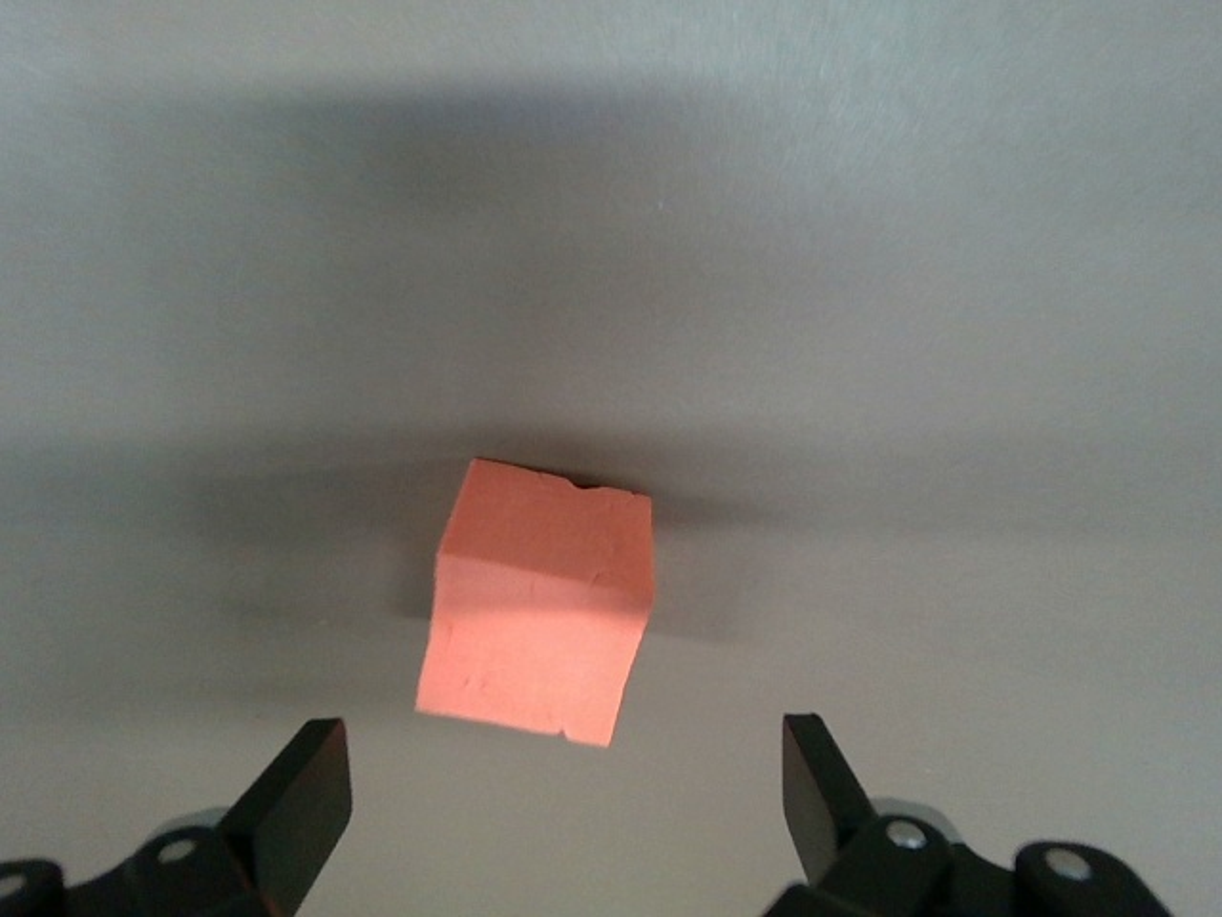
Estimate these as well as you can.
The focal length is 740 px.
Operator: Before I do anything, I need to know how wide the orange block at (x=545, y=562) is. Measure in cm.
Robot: 6.1
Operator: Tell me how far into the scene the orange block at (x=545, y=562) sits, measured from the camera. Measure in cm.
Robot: 21.3
